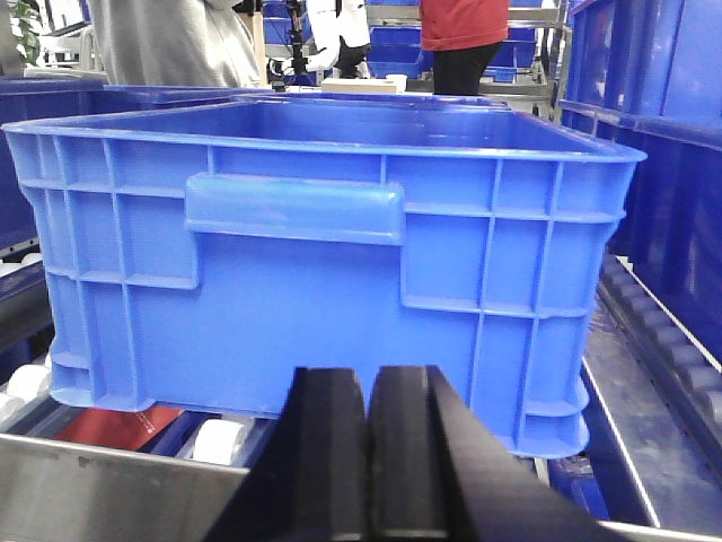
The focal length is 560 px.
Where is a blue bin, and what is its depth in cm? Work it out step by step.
Position in the image: (316, 271)
Opposite edges: (36, 225), (594, 287)
Apparent size = sqrt((594 - 36)^2 + (287 - 225)^2) = 561 px
Real size ≈ 28.6 cm
Depth = focal length * real size / apparent size = 560 * 28.6 / 561 = 28.5 cm
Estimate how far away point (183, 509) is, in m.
0.254
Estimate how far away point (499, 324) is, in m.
0.277
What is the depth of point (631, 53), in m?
0.634
